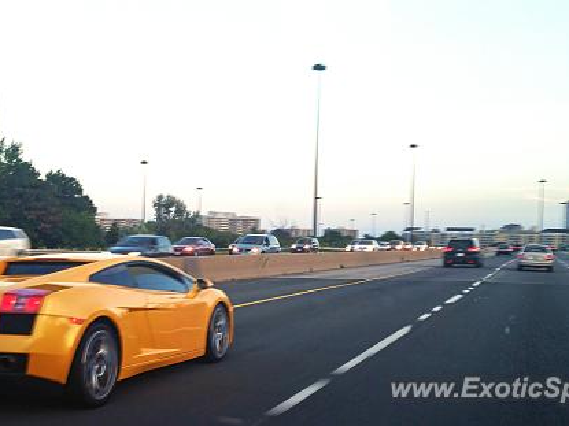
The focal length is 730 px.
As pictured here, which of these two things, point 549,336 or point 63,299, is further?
point 549,336

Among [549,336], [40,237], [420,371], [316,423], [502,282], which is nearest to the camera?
[316,423]

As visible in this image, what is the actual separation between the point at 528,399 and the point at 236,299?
1109cm

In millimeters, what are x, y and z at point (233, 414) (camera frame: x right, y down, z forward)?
(-439, 1744, 6295)

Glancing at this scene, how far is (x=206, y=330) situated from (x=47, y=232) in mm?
61153

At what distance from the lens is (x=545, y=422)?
624 centimetres

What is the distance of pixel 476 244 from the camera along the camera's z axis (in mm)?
42303

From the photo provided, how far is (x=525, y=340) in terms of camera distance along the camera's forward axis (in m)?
11.2

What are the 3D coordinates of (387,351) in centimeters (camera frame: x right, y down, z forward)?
(140, 188, 991)

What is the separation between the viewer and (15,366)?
584 centimetres

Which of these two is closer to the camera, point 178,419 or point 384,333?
point 178,419

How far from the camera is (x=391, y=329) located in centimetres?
1228

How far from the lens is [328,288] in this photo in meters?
22.2

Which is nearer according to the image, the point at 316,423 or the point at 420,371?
the point at 316,423

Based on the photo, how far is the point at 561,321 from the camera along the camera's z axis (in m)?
13.9

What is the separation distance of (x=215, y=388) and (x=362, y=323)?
6.02 meters

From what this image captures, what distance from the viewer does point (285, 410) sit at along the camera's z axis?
6.46 meters

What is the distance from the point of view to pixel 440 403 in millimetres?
6909

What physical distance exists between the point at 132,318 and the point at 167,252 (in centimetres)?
2671

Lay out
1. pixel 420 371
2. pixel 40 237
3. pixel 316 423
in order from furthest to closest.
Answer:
pixel 40 237 → pixel 420 371 → pixel 316 423

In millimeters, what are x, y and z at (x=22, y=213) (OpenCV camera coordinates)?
(-23293, 3, 64641)

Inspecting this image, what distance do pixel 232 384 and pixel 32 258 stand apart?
2.49 meters

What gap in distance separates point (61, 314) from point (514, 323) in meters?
9.57
